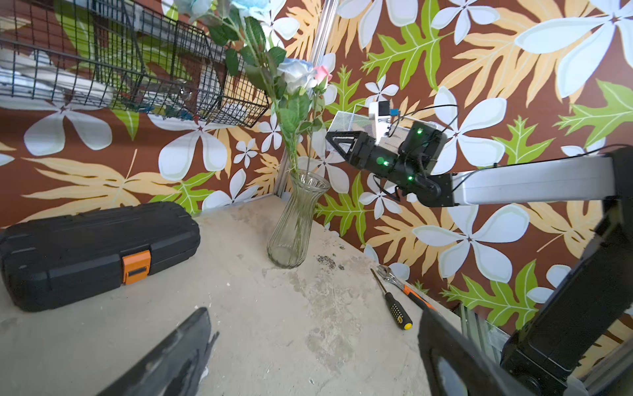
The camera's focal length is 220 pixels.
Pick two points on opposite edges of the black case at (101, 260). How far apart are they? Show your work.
True size ≈ 14.0 cm
Edge pixels: (92, 211), (107, 290)
Size in the image = √((107 - 92)² + (290 - 211)²) = 80 px
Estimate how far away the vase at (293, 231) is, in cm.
50.0
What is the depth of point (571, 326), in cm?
30.4
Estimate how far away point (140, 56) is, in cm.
27.8
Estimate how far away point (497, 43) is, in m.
0.53
